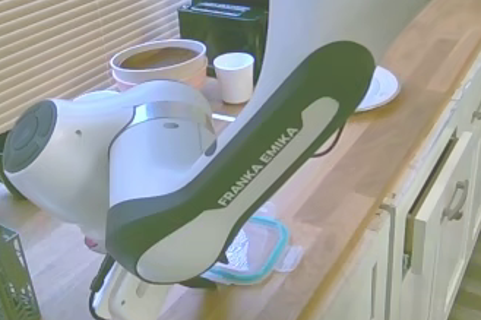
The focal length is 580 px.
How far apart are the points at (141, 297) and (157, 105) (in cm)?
23.3
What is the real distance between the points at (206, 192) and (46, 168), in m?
0.151
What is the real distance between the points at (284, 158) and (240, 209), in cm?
5.5
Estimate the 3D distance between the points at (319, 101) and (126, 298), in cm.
33.5
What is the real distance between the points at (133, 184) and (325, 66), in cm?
18.1
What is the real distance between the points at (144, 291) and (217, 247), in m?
0.206
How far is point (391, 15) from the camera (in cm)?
38.2
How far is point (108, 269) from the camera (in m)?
0.576
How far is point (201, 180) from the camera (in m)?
0.408
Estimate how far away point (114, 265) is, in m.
0.585
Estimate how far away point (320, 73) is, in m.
0.369
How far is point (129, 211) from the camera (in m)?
0.430
